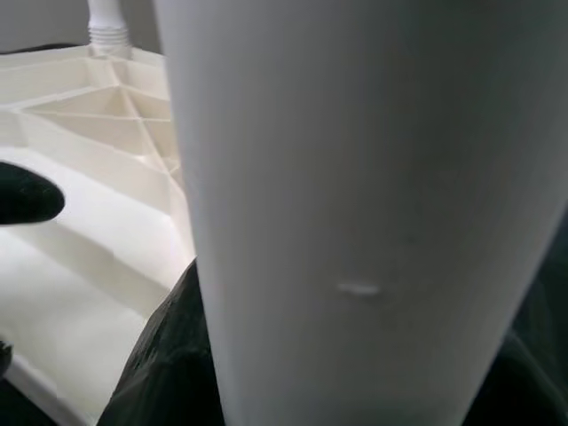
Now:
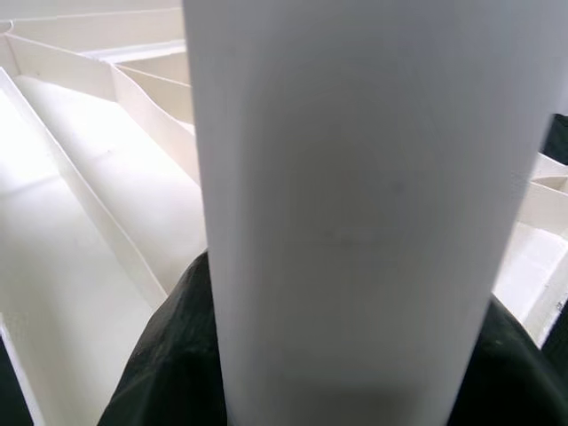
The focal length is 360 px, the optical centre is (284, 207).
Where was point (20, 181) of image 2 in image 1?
out of view
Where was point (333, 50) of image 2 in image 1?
out of view
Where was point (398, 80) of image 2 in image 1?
out of view
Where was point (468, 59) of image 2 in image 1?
out of view
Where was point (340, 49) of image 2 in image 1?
out of view
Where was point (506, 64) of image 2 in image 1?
out of view
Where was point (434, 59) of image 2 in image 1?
out of view
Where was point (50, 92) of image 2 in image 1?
out of view
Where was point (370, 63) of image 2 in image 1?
out of view
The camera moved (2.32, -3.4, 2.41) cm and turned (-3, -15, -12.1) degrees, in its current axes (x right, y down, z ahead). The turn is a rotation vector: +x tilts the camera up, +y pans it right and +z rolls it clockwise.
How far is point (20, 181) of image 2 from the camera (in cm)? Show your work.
Match in image 1: out of view, so can't triangulate
Depth ≈ 21.1 cm
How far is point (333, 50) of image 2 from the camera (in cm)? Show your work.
Match in image 1: out of view, so can't triangulate
Depth ≈ 4.5 cm
